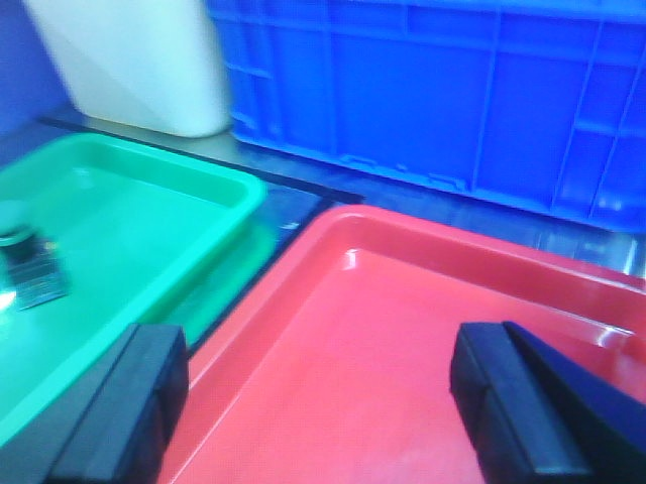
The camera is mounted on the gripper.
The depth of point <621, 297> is 0.313 m.
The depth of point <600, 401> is 0.079 m.
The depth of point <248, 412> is 0.296 m.
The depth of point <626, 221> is 0.387 m.
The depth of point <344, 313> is 0.349 m.
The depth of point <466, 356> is 0.104 m.
